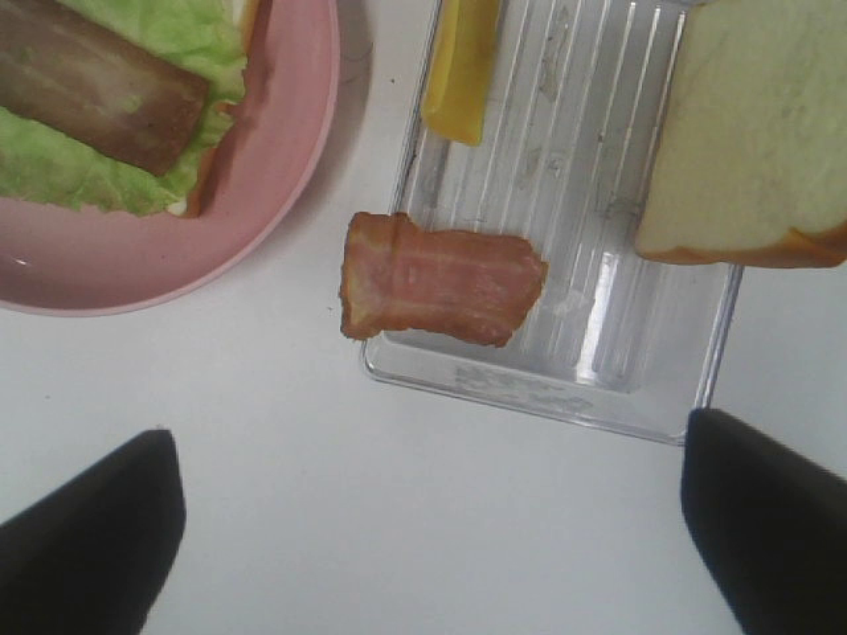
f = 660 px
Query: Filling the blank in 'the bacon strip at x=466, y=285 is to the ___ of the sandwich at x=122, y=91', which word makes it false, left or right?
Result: left
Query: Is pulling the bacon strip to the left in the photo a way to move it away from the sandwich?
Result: no
